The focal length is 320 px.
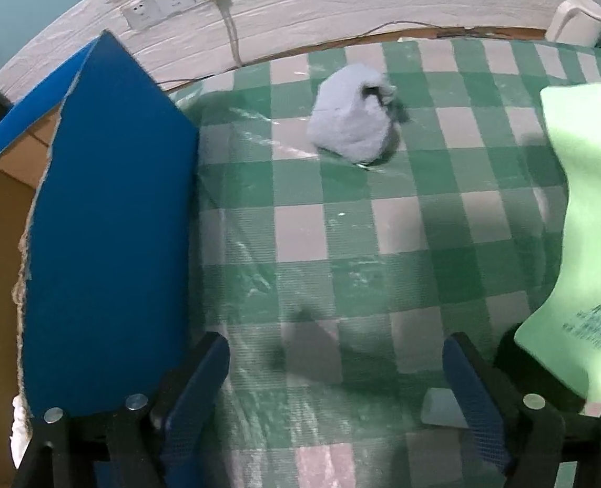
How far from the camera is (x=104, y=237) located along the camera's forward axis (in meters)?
0.122

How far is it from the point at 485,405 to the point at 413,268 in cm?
11.6

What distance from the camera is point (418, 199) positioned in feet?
0.629

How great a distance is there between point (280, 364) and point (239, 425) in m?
0.042

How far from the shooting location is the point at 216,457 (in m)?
0.149

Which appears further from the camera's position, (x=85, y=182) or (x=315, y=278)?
(x=315, y=278)

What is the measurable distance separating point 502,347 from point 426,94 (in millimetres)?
184

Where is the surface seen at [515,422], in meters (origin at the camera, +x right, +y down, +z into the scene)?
(0.051, 0.044, 0.056)

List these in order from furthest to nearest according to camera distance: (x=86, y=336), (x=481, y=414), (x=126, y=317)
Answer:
1. (x=126, y=317)
2. (x=86, y=336)
3. (x=481, y=414)

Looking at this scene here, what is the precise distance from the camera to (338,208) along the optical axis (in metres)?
0.195

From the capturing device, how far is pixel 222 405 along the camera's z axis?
0.158 metres

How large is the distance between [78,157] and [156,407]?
0.335 ft

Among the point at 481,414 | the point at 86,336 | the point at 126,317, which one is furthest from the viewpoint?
the point at 126,317

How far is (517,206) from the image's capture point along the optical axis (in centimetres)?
18.0

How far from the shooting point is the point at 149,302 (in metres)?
0.148

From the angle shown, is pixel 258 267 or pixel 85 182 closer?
pixel 85 182

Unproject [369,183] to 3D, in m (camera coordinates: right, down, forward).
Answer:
(0.043, -0.039, 0.198)

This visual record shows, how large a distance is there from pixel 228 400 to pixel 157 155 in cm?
14.1

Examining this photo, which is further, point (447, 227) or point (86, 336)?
point (447, 227)

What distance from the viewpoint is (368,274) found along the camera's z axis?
0.180 metres

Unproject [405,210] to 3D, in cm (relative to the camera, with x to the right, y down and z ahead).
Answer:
(6.4, -2.1, 19.0)

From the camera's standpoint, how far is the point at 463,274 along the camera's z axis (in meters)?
0.173

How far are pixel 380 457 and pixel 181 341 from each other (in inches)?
5.01
